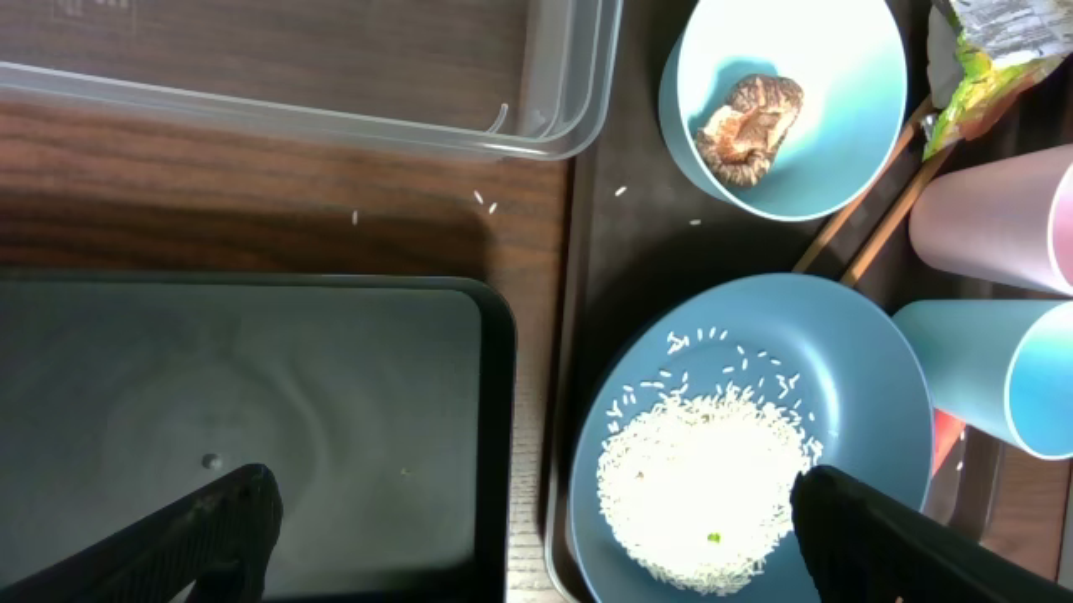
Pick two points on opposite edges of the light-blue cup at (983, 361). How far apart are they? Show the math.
Real size ≈ 6.4 cm
Edge pixels: (983, 302), (983, 429)
Apparent size = 429 - 302 = 127 px
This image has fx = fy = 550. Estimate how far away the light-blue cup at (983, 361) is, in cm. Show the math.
Depth = focal length × real size / apparent size = 550 × 6.4 / 127 = 27.7 cm
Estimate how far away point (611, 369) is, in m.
0.241
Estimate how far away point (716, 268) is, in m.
0.297
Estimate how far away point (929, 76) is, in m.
0.298
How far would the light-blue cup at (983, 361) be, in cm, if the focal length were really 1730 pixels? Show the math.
Depth = focal length × real size / apparent size = 1730 × 6.4 / 127 = 87.2 cm
